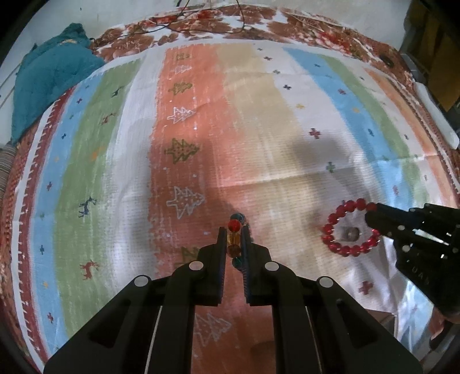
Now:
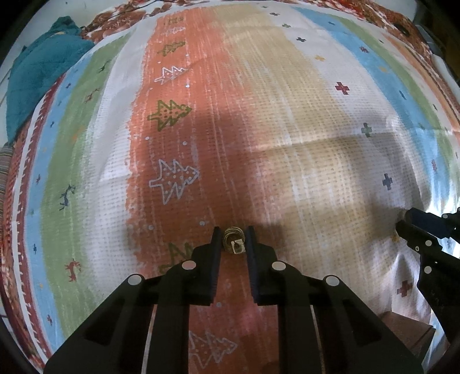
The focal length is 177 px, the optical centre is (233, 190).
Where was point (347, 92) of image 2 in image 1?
[318, 136]
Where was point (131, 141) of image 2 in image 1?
[151, 169]
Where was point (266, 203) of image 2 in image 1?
[250, 220]
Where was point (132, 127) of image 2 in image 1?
[152, 157]
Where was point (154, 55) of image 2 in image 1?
[165, 92]
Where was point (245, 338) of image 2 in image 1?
[237, 319]
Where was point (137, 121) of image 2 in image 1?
[156, 153]
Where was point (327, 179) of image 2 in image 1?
[294, 205]
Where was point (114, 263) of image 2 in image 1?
[135, 261]
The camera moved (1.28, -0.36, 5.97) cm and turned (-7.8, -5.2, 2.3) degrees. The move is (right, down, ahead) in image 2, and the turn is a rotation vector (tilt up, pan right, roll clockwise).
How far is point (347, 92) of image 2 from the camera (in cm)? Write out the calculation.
Same point in image 1: (318, 136)
Lens distortion: too large to triangulate
Estimated depth: about 14.9 cm
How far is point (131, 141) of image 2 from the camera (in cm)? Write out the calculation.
Same point in image 1: (151, 169)
Lens distortion: too large to triangulate
Estimated depth: about 14.4 cm
